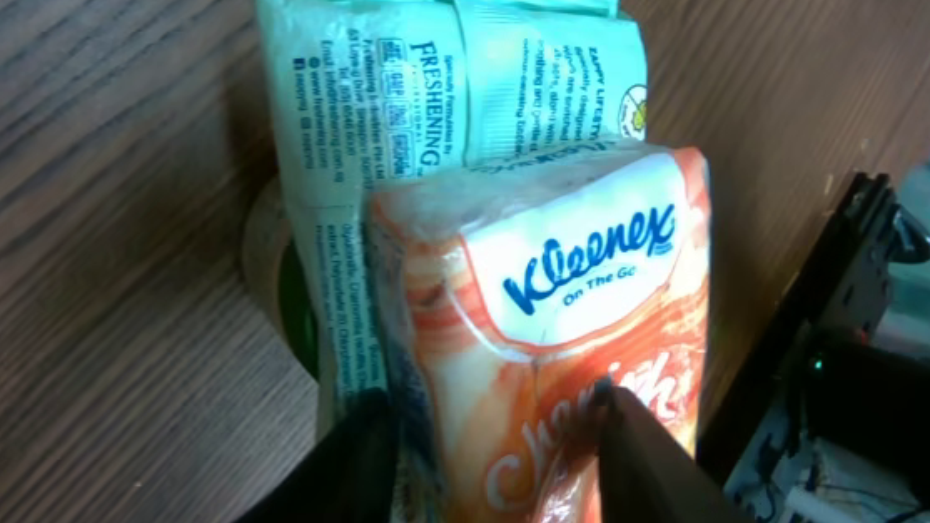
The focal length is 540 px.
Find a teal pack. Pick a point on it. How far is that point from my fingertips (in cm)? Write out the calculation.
Where the fingertips would meet: pixel (484, 419), depth ~ 9.5 cm
Teal pack: pixel (459, 64), depth ~ 8.8 cm
Ahead = object depth - fingertip depth = 8.8 - 9.5 = -0.7 cm
Right of the fingertips ~ -0.4 cm
Down from the fingertips ~ -6.0 cm
Straight-line distance = sqrt(ahead**2 + right**2 + down**2) = sqrt((-0.7)**2 + (-0.4)**2 + (-6.0)**2) = 6.1 cm
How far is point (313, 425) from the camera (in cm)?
19.8
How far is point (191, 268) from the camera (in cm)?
16.9
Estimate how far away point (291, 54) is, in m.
0.08
